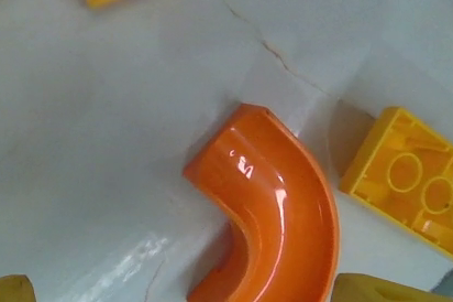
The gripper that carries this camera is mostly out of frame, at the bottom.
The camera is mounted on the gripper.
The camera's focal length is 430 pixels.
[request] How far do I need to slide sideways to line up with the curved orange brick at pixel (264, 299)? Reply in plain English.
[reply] 1.1 inches to the right to line up with the curved orange brick at pixel (264, 299).
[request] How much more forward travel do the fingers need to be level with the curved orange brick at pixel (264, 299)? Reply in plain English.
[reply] Estimated 1.5 inches.
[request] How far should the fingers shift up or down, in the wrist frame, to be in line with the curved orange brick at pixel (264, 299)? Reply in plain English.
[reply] Should be 1.6 inches down.
